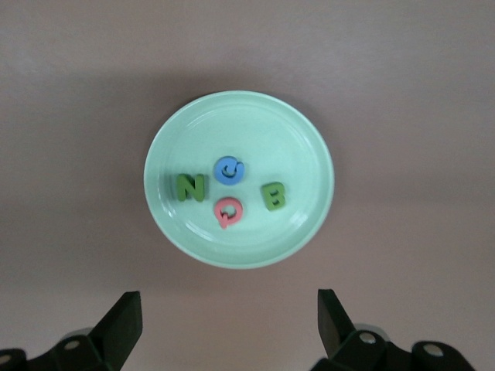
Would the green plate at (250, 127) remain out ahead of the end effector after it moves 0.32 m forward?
no
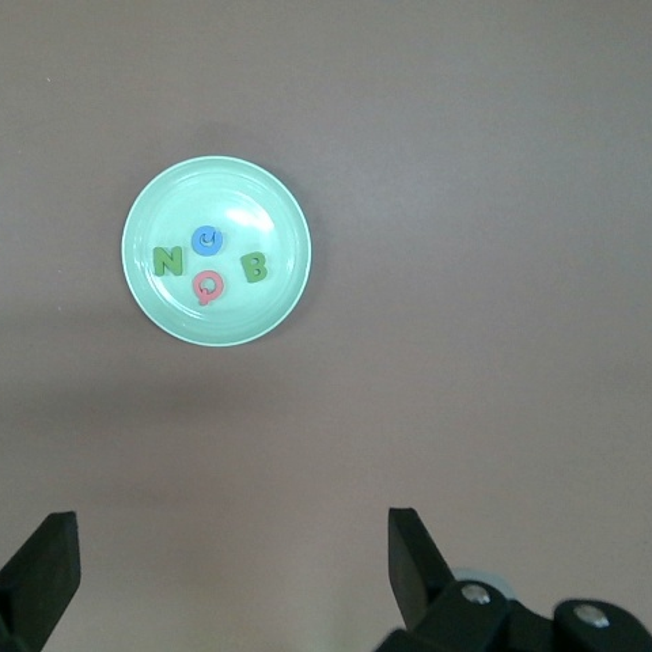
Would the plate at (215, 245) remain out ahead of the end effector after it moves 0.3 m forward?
yes
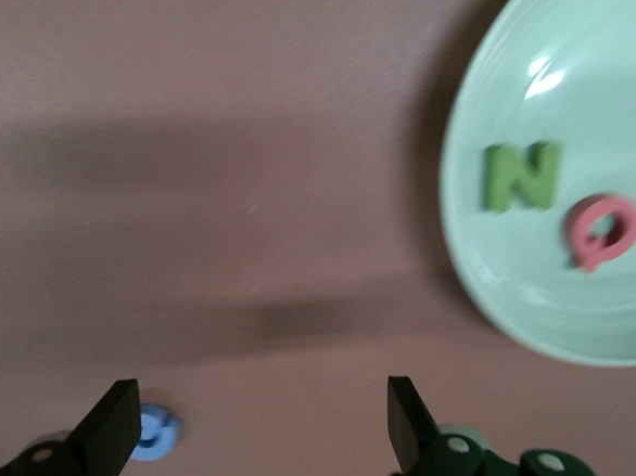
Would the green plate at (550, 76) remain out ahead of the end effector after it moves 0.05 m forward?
no
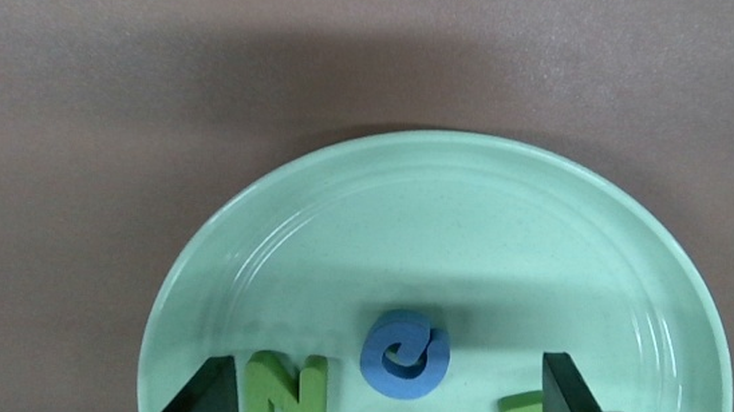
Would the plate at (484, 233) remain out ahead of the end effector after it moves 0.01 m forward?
yes
